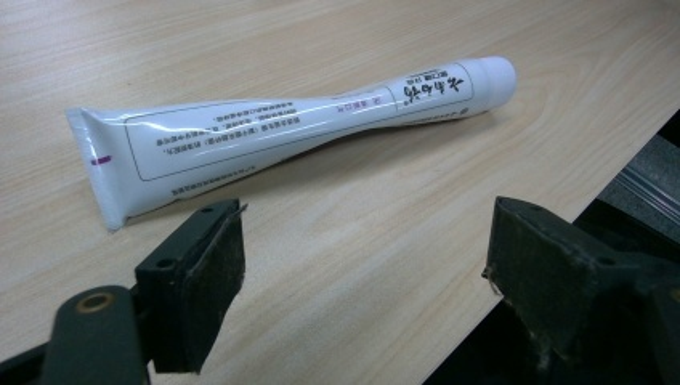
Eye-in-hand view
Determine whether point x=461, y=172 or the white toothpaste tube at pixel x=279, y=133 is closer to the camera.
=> white toothpaste tube at pixel x=279, y=133
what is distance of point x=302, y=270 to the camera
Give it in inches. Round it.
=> 5
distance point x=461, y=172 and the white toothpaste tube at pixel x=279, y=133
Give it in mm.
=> 90
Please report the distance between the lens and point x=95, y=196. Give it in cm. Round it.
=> 14
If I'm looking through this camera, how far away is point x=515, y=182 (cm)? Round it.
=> 17
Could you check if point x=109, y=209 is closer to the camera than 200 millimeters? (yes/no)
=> Yes
